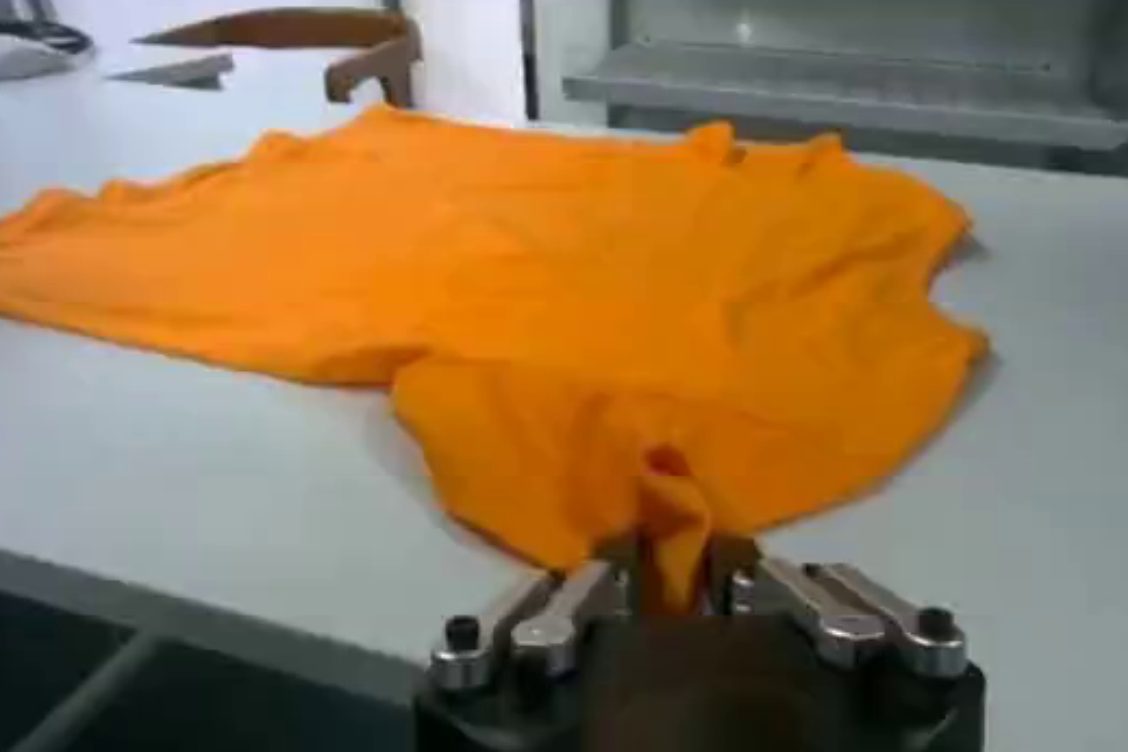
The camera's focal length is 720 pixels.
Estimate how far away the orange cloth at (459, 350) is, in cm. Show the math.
Actual size: about 39.5 cm
Edges: (67, 330), (964, 376)
Apparent size = sqrt((964 - 67)^2 + (376 - 330)^2) = 898 px
Depth = focal length * actual size / apparent size = 720 * 39.5 / 898 = 31.7 cm
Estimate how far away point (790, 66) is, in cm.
120.6
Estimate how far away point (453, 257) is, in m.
0.380
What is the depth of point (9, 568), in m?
0.220
